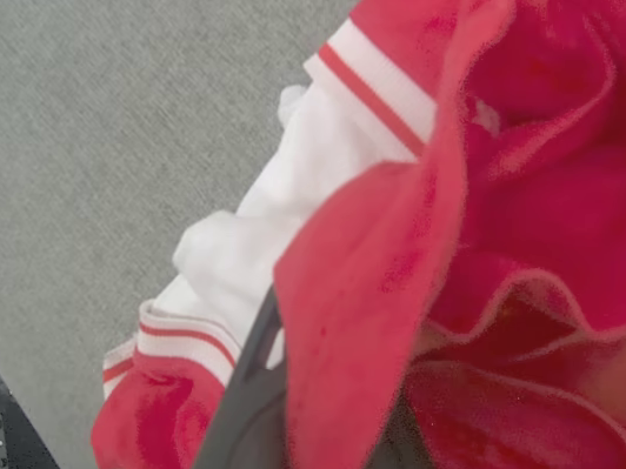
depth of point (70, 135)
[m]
0.213 m

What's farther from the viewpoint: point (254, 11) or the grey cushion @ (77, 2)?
the grey cushion @ (77, 2)

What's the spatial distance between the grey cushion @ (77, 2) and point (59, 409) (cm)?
15.4 cm

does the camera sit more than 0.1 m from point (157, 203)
yes

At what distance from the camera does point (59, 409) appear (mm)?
217 mm

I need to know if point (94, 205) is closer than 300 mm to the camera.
yes

